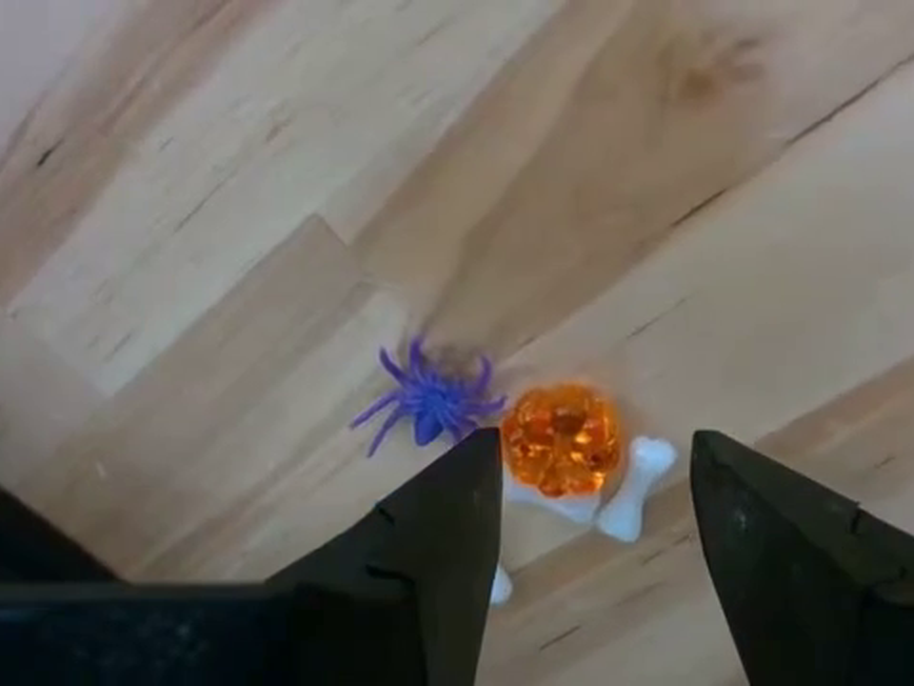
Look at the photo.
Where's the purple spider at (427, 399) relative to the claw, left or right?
left
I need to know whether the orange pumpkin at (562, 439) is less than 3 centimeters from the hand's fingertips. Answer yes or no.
yes
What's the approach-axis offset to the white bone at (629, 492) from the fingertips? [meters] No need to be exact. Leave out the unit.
0.02
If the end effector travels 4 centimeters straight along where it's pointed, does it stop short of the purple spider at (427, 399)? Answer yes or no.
no
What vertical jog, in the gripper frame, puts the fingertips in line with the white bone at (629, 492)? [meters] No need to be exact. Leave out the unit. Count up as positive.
-0.02
